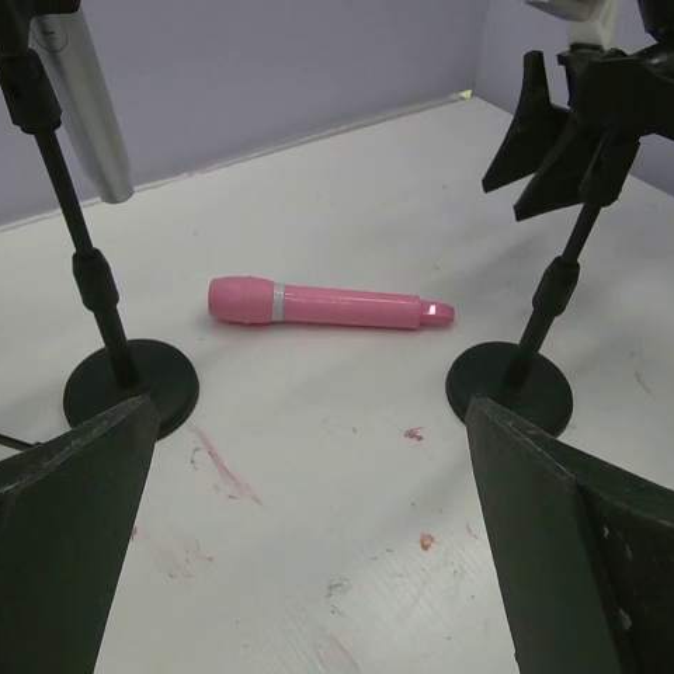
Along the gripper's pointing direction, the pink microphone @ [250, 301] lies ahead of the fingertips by 27 centimetres.
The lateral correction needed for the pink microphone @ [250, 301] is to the left.
